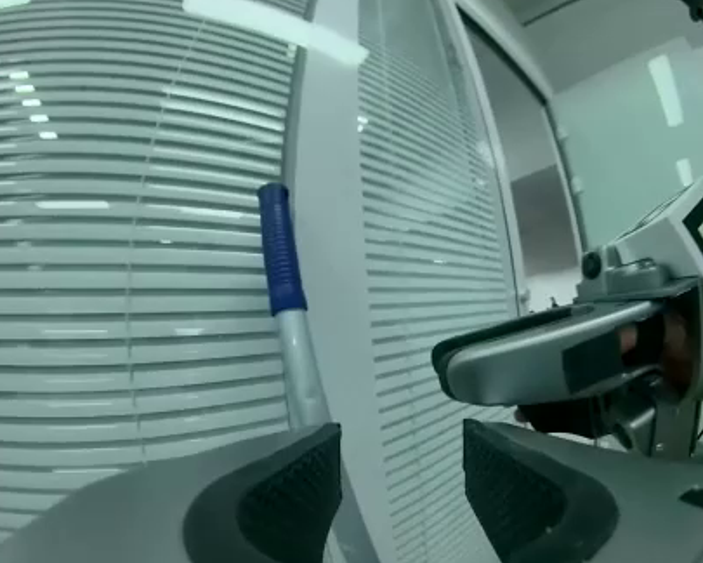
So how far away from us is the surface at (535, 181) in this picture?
1.729m

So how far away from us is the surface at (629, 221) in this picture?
0.870m

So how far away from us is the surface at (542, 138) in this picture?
1.486m

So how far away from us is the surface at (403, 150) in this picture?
0.439m

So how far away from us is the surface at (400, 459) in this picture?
0.331m

